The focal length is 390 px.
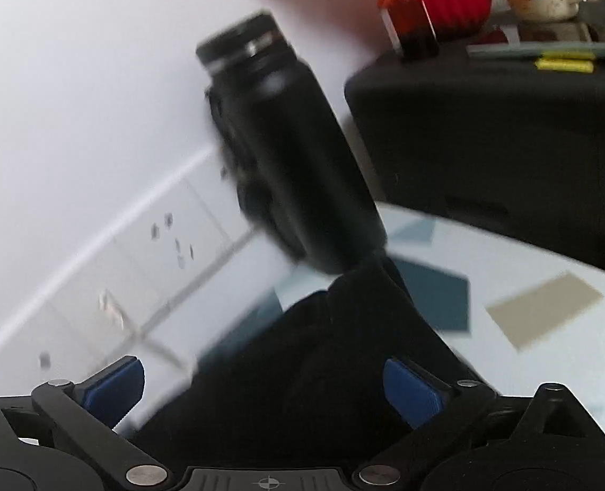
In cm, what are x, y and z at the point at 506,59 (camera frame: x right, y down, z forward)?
(17.4, -15.6, 27.4)

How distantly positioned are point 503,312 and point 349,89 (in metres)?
0.256

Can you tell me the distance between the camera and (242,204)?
0.371 metres

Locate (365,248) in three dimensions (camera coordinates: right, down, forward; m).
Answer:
(0.059, 0.002, 0.371)

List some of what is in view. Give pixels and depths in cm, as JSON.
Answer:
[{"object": "bench", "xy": [548, 320], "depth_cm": 25.5}, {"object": "small red-capped jar", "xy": [405, 13], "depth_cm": 32.4}, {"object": "black case", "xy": [495, 135], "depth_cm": 27.9}]

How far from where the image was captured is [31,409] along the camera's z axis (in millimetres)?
69

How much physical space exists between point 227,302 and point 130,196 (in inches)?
5.73

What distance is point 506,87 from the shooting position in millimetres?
254

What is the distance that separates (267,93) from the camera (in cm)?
28.1

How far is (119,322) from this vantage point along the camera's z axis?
33.7cm

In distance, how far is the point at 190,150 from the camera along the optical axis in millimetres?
348

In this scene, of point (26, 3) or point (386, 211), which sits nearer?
point (26, 3)

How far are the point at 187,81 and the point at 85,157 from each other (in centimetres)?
11.6

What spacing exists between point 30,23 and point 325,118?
27.2 cm

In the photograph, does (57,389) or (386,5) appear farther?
(386,5)

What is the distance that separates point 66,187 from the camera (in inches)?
11.50

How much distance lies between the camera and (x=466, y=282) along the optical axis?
12.64 inches

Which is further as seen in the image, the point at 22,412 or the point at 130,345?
the point at 130,345
